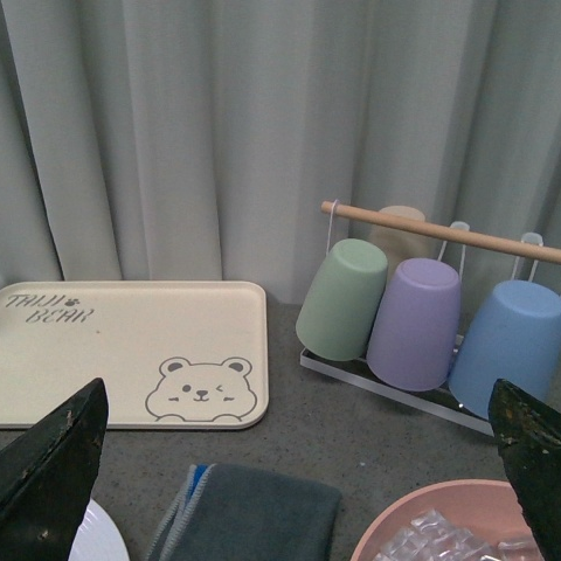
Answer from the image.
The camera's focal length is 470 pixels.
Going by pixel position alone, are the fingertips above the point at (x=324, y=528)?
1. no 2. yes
2
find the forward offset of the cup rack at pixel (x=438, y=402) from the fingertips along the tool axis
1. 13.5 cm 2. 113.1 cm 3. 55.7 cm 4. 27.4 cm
4
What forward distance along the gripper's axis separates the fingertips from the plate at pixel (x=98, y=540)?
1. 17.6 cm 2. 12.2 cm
2
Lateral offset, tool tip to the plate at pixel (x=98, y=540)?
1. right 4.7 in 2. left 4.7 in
2
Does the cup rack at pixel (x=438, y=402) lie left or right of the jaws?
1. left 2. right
2
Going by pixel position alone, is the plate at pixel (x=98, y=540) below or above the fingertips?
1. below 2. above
1
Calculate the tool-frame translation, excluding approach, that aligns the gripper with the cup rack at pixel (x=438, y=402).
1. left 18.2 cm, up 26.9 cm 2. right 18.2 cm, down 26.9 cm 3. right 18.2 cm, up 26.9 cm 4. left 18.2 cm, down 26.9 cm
2
